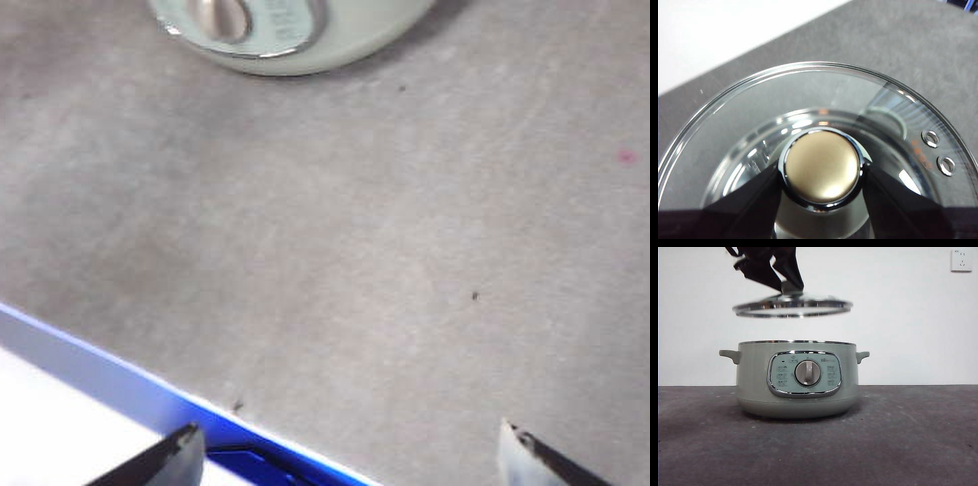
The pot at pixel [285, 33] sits 375 mm from the camera.
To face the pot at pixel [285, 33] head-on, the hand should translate 46 mm left and 102 mm up.
